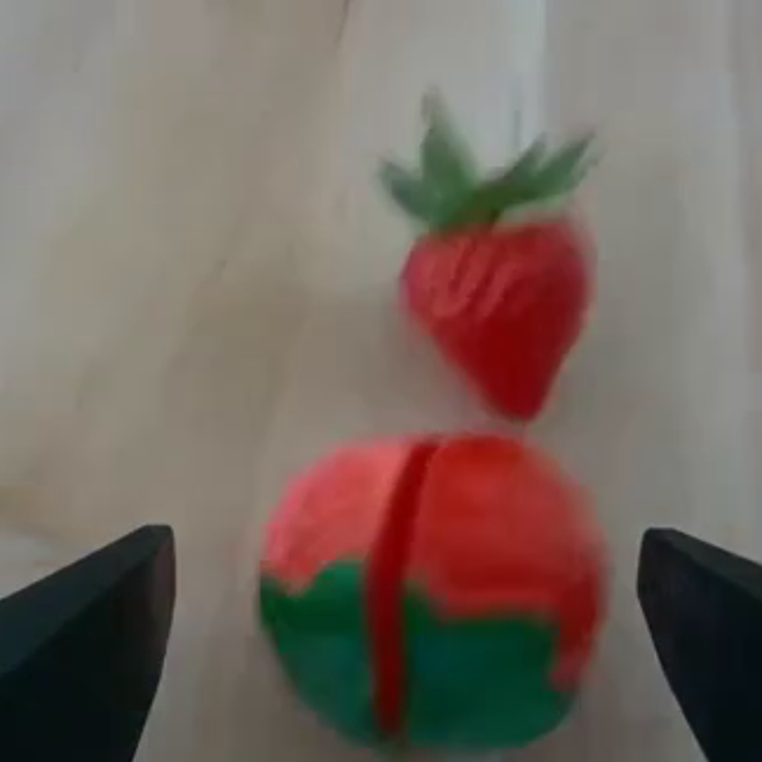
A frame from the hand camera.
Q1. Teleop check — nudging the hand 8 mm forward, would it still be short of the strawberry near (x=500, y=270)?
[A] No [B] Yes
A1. B

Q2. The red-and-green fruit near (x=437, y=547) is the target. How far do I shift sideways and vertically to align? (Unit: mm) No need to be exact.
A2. Right: 1 mm and up: 13 mm.

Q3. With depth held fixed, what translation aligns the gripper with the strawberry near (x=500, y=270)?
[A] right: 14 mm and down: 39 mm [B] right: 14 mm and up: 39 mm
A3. B

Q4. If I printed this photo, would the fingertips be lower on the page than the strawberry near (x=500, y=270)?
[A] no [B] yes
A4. B

